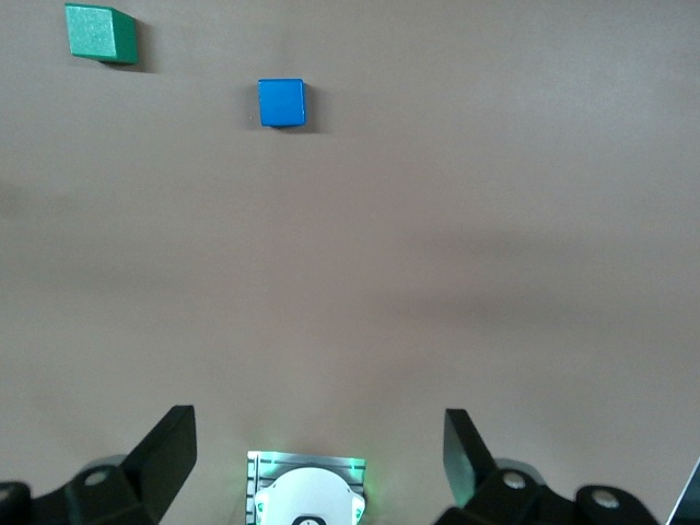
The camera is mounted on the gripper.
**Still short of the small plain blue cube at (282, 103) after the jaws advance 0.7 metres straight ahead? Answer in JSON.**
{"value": false}

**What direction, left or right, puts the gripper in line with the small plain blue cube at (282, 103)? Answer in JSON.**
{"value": "left"}

